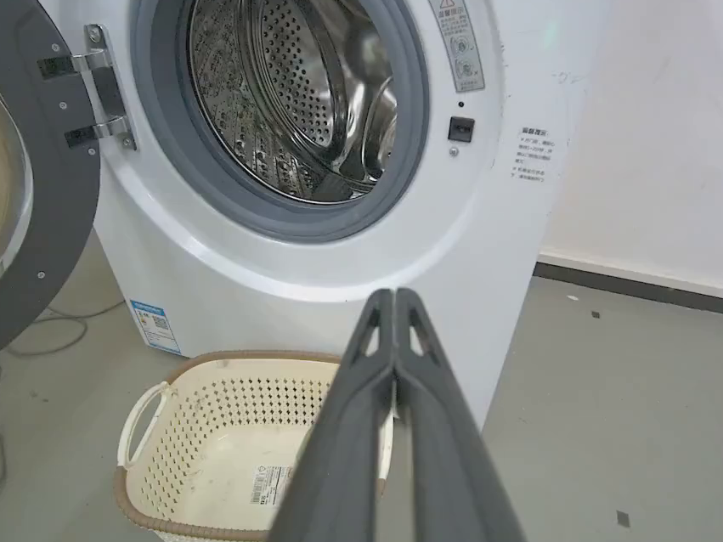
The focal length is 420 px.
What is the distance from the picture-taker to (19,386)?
2.480 feet

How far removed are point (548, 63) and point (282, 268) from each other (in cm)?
39.3

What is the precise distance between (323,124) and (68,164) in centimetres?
47.2

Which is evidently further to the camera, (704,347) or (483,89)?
(704,347)

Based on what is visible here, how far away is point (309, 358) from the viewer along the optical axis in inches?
23.83

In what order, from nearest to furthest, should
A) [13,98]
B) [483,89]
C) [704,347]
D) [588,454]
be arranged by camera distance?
[483,89]
[13,98]
[588,454]
[704,347]

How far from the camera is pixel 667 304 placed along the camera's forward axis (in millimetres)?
941

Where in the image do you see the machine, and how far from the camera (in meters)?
(320, 263), 0.547 meters

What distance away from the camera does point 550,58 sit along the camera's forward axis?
320 millimetres

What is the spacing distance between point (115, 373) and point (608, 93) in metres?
1.05

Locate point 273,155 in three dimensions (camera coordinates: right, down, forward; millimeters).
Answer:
(-168, -222, 816)

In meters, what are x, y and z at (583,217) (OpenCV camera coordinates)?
(0.484, -0.118, 0.882)

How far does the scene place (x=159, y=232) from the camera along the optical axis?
1.951ft

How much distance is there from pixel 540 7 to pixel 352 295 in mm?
362

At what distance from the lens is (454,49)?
35.8cm

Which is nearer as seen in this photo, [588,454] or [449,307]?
[449,307]

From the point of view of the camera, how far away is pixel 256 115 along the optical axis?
0.79 m

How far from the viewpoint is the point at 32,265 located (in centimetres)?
48.8
